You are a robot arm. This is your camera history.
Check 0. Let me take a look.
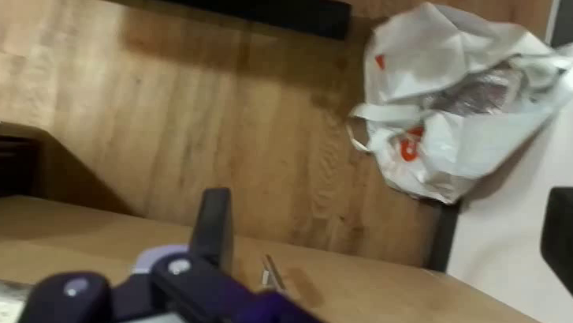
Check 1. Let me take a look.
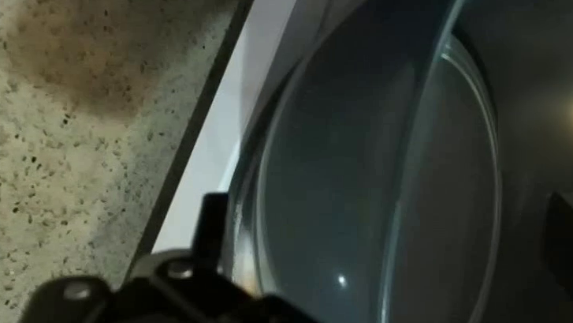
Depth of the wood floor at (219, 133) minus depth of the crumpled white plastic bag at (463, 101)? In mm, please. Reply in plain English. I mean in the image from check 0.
It's 277mm deeper.

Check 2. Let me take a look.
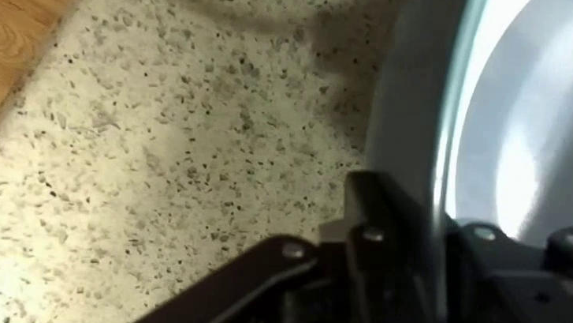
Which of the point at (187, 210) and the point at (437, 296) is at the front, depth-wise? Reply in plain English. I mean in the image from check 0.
That's the point at (437, 296).

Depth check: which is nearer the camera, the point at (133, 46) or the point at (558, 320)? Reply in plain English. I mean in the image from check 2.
The point at (558, 320).

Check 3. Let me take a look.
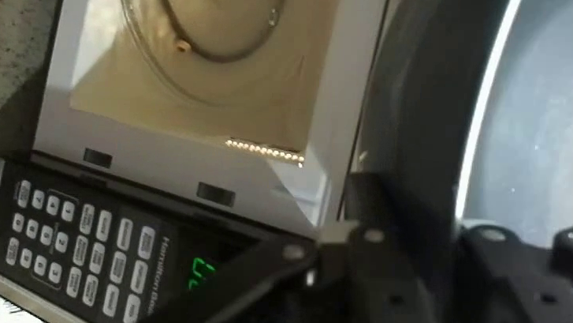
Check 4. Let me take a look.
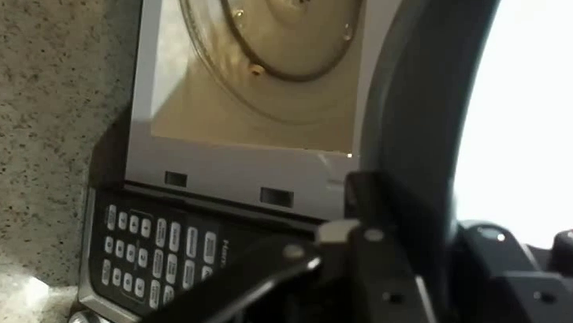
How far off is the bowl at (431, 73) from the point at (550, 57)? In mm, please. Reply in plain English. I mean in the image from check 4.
I get 92mm.

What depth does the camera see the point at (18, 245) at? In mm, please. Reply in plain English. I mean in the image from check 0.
693mm from the camera.

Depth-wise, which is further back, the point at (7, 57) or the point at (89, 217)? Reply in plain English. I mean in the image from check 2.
The point at (7, 57) sits farther back.

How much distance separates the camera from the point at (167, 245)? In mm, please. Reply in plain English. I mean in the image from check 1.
Maybe 292mm.

